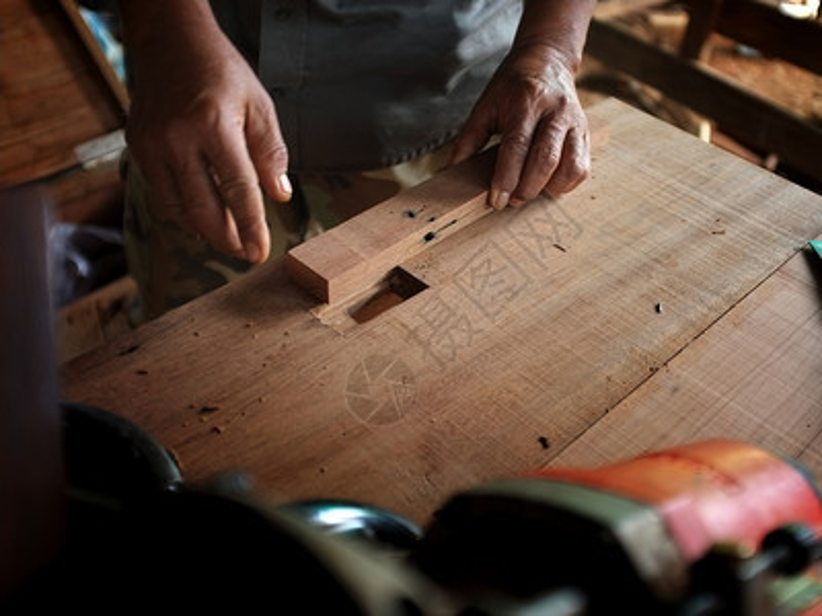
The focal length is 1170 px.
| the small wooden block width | 0.05 metres |
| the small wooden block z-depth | 1.01 metres |
